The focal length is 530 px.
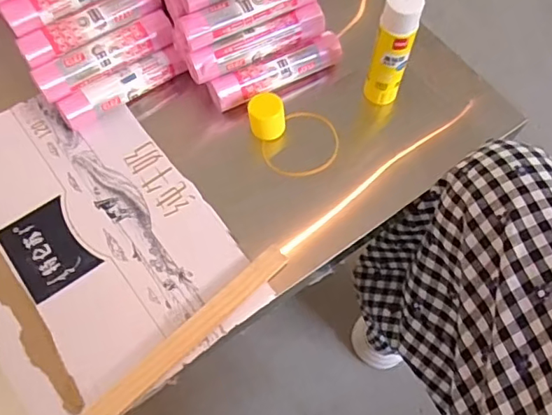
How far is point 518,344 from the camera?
1.126ft

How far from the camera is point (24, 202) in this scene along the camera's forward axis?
0.427m

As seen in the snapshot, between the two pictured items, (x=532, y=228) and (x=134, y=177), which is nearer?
(x=532, y=228)

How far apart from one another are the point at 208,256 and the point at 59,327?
0.388 ft

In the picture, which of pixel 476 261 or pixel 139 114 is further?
pixel 139 114

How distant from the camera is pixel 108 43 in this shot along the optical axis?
1.438 ft

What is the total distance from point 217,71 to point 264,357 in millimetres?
529

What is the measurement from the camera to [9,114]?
46.4cm

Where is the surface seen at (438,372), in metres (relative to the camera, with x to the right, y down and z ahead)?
(0.137, 0.139, 0.447)

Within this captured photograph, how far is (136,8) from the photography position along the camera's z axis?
1.471 feet

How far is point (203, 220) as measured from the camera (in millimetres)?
420

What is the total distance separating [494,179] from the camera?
385 mm

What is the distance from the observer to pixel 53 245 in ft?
1.352

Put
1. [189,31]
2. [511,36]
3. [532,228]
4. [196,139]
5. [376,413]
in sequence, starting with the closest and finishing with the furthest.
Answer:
[532,228], [189,31], [196,139], [376,413], [511,36]

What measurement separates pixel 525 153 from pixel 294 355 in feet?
1.775

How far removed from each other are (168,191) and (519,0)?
3.886ft

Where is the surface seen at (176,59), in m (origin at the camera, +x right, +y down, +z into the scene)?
(-0.088, -0.131, 0.469)

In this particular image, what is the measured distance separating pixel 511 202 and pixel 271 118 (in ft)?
0.655

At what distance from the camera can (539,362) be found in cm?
33.3

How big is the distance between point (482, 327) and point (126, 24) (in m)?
0.368

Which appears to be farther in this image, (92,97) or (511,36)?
(511,36)

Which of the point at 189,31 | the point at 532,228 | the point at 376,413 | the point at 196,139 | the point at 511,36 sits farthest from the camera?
the point at 511,36

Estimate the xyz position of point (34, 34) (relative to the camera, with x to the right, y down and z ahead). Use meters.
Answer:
(-0.195, -0.139, 0.427)
